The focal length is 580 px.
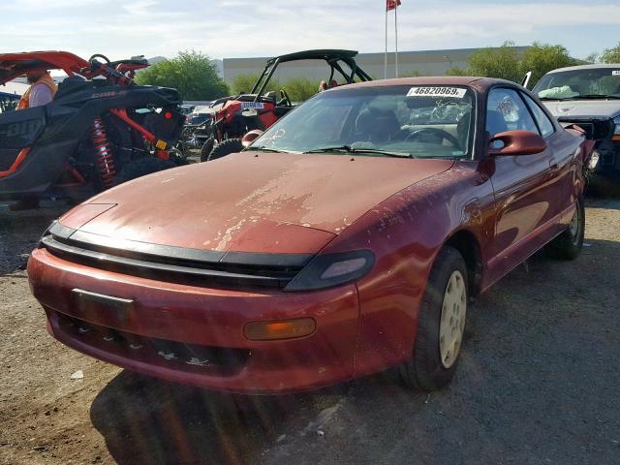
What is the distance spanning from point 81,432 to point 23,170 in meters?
4.44

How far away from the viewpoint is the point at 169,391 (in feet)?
9.32

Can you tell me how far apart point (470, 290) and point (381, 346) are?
3.46 ft

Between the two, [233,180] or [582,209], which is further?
[582,209]

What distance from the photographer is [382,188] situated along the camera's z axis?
2.71 metres

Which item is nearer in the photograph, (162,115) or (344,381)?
(344,381)

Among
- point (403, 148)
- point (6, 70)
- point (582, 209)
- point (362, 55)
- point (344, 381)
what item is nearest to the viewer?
point (344, 381)

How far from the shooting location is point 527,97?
14.4 ft

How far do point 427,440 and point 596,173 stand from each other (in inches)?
257

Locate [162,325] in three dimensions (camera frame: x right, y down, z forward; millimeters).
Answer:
(-559, 354, 2191)

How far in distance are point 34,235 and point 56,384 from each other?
3.61 meters

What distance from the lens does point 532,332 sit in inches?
139

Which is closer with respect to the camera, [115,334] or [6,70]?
[115,334]

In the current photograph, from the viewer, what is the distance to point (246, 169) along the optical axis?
3.31 meters

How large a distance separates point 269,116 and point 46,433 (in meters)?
7.44

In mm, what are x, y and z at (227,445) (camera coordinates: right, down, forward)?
(-341, 877, 2389)

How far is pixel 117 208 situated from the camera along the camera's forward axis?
2748mm

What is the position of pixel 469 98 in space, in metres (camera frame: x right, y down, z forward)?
(0.98, -0.83, 3.58)

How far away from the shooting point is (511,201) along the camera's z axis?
3.41 metres

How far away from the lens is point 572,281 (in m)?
4.49

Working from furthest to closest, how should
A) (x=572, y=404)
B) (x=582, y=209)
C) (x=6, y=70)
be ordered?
(x=6, y=70) → (x=582, y=209) → (x=572, y=404)

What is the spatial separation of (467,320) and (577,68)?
7.17m

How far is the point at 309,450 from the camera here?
92.4 inches
